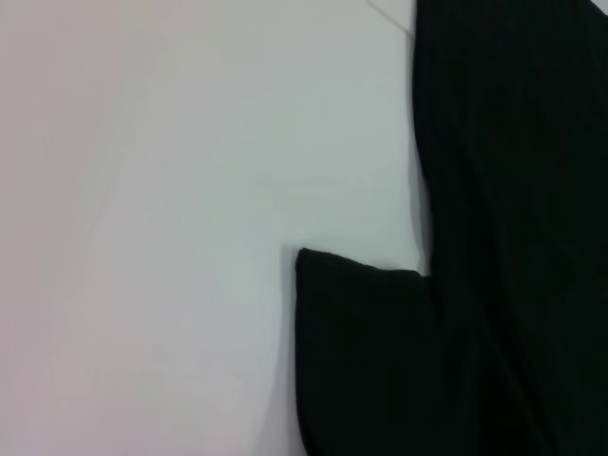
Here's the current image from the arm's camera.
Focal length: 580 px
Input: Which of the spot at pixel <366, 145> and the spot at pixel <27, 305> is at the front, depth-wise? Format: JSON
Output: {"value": "spot at pixel <27, 305>"}
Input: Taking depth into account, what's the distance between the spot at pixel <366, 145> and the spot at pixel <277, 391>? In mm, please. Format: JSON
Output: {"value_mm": 139}
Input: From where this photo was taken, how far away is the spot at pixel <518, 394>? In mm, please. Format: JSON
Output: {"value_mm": 269}
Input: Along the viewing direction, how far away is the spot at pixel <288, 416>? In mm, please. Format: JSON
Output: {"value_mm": 205}
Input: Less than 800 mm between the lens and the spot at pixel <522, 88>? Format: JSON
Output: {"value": true}
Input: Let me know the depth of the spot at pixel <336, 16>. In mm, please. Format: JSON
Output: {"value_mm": 323}
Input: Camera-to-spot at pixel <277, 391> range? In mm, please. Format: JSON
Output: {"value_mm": 206}
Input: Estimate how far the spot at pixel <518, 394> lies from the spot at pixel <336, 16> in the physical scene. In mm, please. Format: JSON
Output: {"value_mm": 217}
